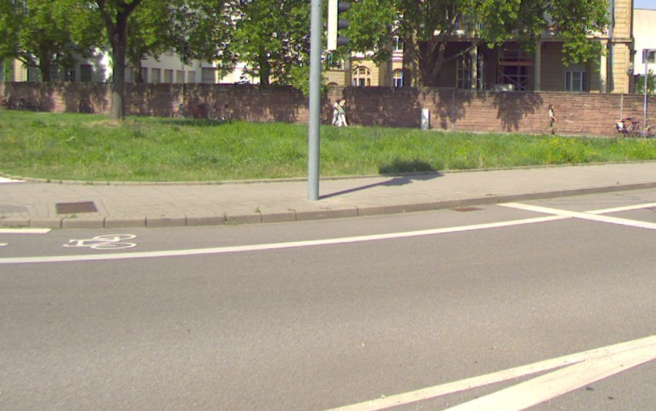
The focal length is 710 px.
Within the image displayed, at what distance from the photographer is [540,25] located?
40.5 meters

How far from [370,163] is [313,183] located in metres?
4.57

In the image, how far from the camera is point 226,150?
17.1 m

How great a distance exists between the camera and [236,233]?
358 inches

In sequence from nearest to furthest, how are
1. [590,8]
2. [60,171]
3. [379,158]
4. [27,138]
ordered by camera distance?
1. [60,171]
2. [379,158]
3. [27,138]
4. [590,8]

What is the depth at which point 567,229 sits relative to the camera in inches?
369

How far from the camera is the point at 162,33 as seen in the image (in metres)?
50.9

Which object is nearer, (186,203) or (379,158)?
(186,203)

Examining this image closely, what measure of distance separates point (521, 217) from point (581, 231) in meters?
1.32

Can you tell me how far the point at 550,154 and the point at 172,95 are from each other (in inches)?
1382

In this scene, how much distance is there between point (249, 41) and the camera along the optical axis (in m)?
41.2

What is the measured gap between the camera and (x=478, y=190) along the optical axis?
41.6 ft

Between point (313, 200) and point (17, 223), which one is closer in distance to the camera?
point (17, 223)

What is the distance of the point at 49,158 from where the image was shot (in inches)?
577

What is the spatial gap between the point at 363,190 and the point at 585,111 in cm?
2805

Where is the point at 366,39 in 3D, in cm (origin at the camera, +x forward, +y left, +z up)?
(3615, -200, 828)

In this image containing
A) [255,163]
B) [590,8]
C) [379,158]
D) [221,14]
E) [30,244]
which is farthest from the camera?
[221,14]

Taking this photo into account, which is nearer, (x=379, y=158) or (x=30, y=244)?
(x=30, y=244)

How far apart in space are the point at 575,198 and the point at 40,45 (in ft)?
180

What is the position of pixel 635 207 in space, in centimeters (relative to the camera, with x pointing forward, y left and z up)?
(1145, -516, -7)

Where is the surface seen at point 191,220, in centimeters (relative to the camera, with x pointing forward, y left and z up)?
(990, 180, -17)

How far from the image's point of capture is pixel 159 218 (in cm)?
979

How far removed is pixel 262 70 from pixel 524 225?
34187 millimetres
